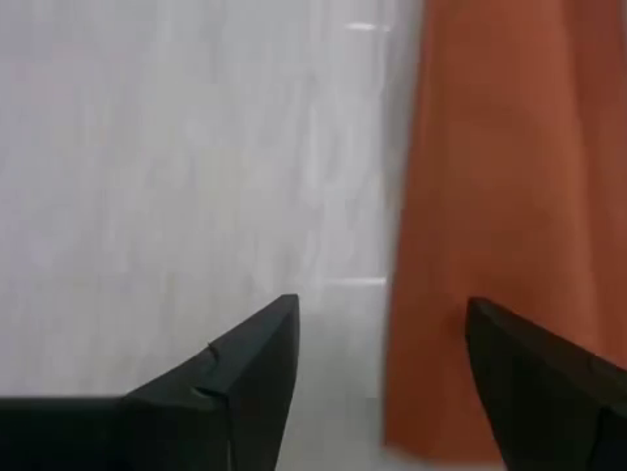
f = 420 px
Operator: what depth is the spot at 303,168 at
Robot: 142 millimeters.
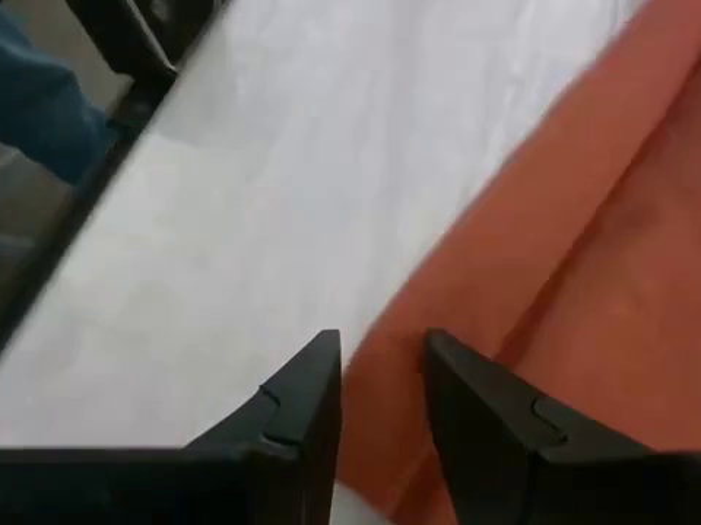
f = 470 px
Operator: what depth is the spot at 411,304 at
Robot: 107 millimeters.
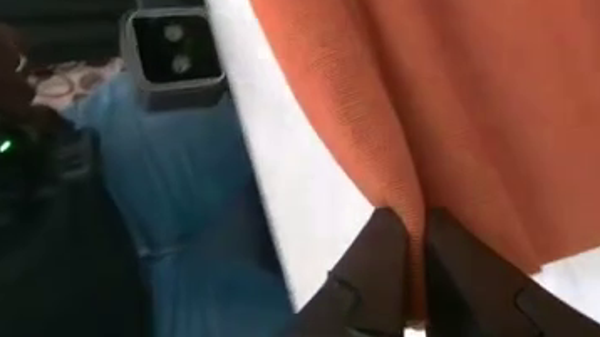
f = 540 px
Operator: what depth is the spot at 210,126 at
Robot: 860 millimeters.
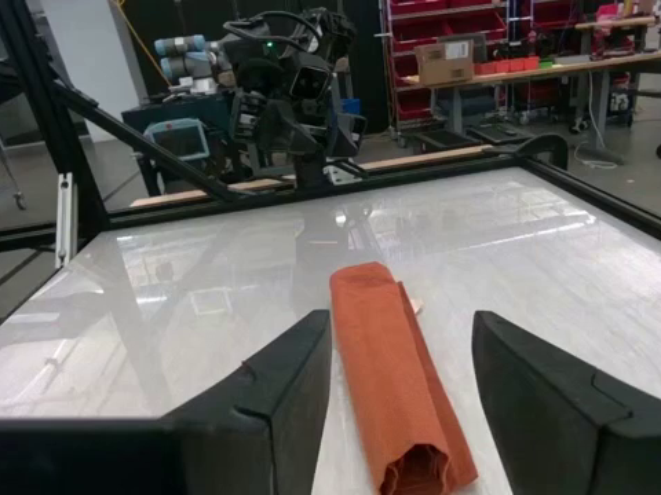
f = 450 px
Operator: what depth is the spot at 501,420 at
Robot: 85 millimeters.
